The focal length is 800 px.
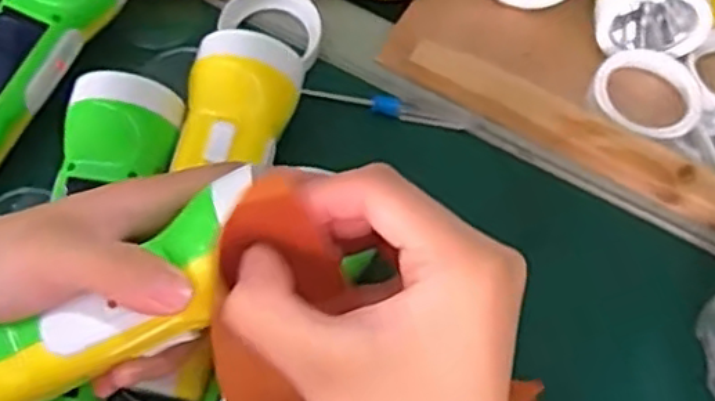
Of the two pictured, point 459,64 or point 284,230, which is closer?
point 284,230

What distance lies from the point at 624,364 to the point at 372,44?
0.207m

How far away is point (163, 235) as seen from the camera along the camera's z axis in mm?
270

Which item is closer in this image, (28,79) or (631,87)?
(28,79)

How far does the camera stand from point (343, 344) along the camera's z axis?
0.228 m

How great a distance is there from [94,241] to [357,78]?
0.694ft

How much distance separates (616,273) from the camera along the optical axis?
39.2 cm

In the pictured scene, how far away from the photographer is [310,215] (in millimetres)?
249

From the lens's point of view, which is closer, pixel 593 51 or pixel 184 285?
pixel 184 285

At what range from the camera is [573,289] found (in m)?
0.392

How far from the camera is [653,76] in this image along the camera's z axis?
44.1 cm

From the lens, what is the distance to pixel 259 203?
0.246 meters

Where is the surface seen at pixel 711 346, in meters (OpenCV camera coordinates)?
(0.157, 0.065, 0.372)

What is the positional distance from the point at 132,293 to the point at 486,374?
0.113 meters

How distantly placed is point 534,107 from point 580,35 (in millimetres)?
70

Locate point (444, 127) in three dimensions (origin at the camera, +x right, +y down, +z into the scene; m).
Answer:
(0.045, -0.038, 0.420)

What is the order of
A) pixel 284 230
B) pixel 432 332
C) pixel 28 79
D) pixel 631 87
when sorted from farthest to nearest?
pixel 631 87
pixel 28 79
pixel 284 230
pixel 432 332

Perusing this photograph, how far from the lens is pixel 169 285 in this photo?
0.837ft

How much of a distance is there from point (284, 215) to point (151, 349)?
76 mm

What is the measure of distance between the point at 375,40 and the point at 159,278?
0.758 ft

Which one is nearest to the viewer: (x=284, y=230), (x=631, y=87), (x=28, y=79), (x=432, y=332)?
(x=432, y=332)

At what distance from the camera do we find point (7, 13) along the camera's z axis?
15.34 inches

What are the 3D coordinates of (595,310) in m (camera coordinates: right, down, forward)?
(0.112, 0.052, 0.392)
